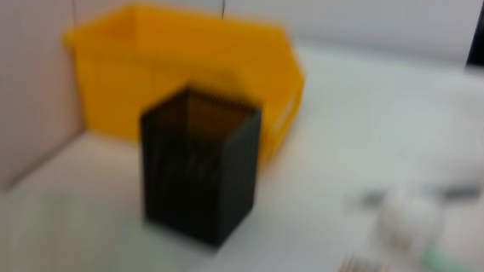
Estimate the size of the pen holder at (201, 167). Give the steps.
True size ≈ 12.1 cm
Edge pixels: (190, 238), (203, 91)
Apparent size = √((203 − 190)² + (238 − 91)²) = 148 px
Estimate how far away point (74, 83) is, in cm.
53.6
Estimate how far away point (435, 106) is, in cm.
69.8
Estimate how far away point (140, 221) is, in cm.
45.3
